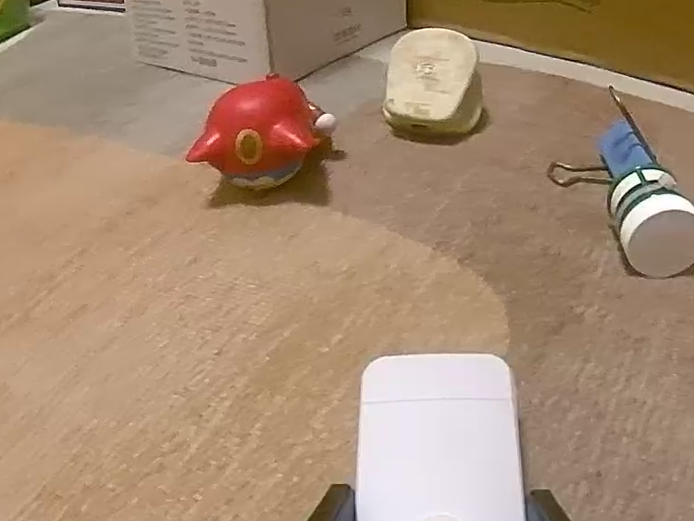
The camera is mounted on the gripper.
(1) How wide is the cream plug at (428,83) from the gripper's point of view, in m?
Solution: 0.044
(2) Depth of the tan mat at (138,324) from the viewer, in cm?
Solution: 21.9
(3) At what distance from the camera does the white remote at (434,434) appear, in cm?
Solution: 15.7
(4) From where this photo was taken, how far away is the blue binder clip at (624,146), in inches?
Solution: 11.4
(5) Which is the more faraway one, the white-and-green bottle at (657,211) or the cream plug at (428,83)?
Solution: cream plug
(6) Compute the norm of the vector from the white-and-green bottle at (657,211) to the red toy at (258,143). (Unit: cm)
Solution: 15.0
